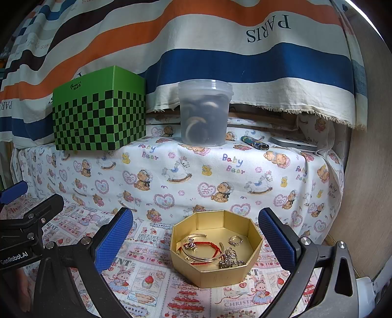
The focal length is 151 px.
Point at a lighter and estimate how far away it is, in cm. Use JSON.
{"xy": [255, 143], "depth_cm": 23.8}
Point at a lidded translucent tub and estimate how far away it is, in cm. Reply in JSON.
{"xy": [204, 114], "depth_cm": 21.6}
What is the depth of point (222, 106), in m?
0.21
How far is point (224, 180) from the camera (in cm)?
22.8
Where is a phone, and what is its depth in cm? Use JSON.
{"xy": [294, 144], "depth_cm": 23.7}
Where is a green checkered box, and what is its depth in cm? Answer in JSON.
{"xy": [99, 111], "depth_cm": 18.3}
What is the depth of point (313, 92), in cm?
14.9
